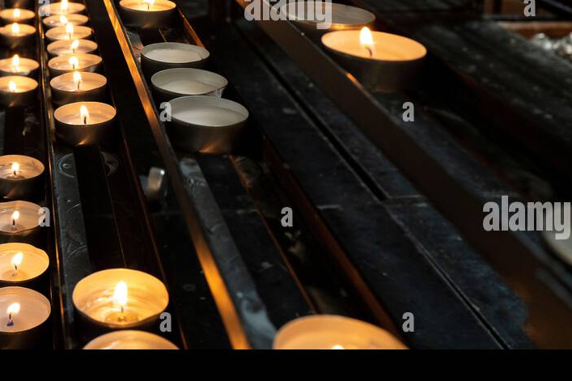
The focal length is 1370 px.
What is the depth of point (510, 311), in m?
0.481
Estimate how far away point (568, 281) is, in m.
0.337
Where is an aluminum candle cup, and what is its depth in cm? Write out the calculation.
Position in the image: (333, 334)
Endpoints: (277, 332), (407, 347)
Span in the image = √((407 − 277)² + (347 − 332)²) = 131 px
Actual span ≈ 3.8 cm
Depth = focal length × actual span / span in the image = 1370 × 3.8 / 131 = 39.7 cm
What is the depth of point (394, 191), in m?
0.572
